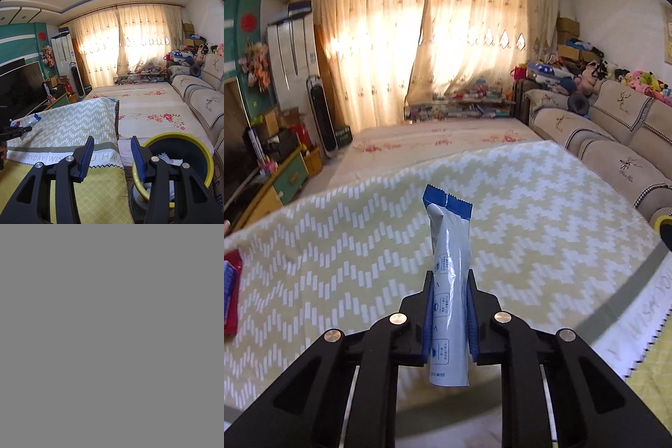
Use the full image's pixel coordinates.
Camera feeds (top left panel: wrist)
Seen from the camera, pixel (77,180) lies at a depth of 6.3 centimetres.
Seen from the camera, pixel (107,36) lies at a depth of 217.2 centimetres.
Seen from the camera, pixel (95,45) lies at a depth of 234.4 centimetres.
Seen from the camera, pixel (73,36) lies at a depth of 223.0 centimetres.
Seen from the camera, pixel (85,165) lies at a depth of 7.9 centimetres.
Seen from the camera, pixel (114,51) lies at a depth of 236.3 centimetres.
